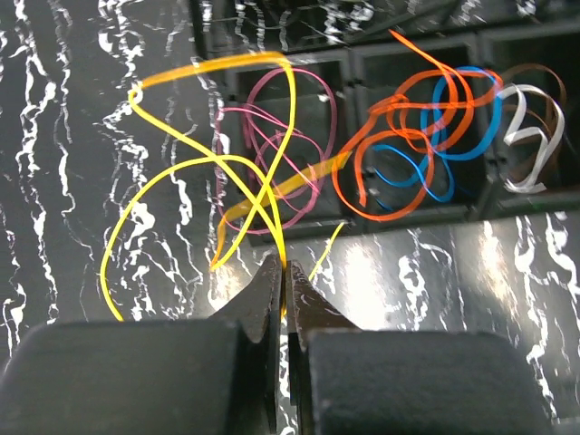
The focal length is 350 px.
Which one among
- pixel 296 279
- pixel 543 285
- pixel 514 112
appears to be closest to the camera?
pixel 296 279

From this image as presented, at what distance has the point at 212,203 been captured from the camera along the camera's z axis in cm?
41.0

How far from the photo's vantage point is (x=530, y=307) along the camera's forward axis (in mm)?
392

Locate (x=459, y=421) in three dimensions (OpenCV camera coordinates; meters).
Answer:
(0.014, 0.017, 0.030)

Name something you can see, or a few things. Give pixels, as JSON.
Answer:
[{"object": "yellow cable", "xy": [175, 169]}]

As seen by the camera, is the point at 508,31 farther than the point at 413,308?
No

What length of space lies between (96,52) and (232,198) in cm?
24.6

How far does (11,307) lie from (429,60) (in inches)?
21.10

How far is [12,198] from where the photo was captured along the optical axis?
41.9 cm

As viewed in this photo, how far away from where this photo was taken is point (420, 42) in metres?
0.33

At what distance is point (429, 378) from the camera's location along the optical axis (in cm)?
3.5

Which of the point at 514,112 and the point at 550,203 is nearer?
the point at 514,112

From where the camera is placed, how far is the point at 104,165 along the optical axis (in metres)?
0.42

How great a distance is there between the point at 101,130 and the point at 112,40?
0.11 metres

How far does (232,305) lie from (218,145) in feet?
1.14

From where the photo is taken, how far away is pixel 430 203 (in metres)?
0.38

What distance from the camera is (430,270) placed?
1.304ft

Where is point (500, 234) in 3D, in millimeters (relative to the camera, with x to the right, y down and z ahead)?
(237, 15, 396)
